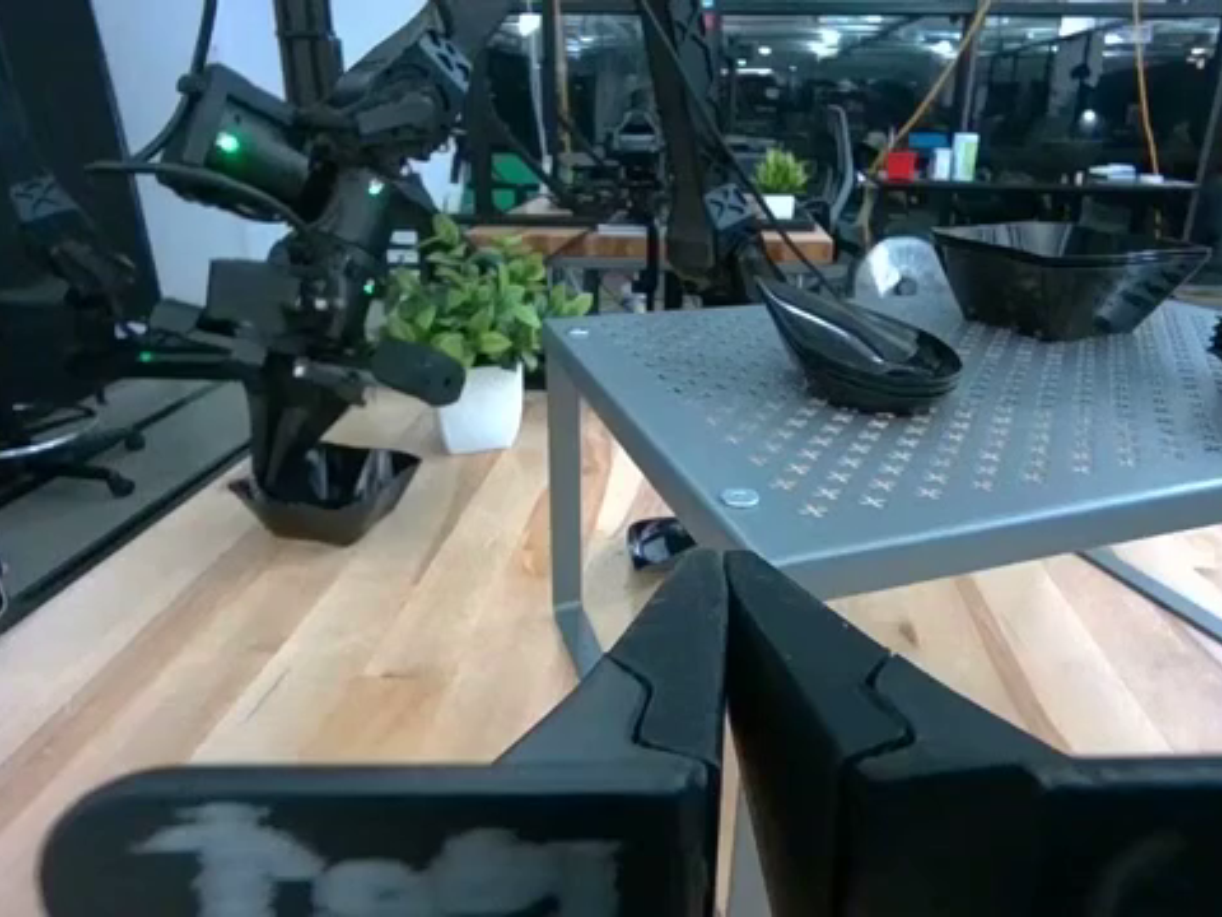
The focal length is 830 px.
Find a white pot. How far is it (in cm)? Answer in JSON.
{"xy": [479, 421], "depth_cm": 59.2}
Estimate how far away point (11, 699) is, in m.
0.356
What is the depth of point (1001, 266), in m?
0.351
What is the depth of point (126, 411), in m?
3.312
